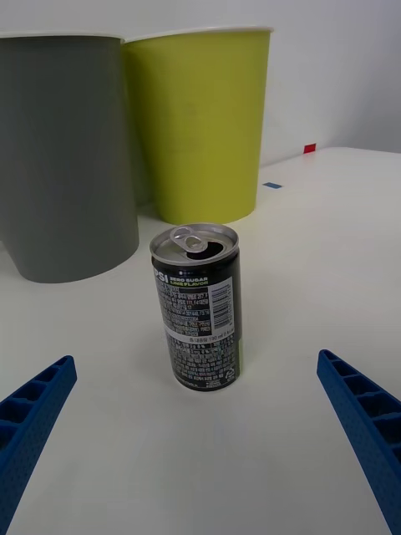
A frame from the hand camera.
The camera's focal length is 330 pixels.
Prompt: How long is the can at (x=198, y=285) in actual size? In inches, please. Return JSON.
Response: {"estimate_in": 4.4}

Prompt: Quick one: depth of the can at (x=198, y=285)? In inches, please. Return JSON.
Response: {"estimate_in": 7.0}

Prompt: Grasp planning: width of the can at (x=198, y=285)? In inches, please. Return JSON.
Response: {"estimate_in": 1.9}

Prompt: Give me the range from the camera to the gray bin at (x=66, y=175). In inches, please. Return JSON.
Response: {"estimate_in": 12.5}

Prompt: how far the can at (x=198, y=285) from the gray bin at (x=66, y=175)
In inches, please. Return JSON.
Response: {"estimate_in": 8.5}

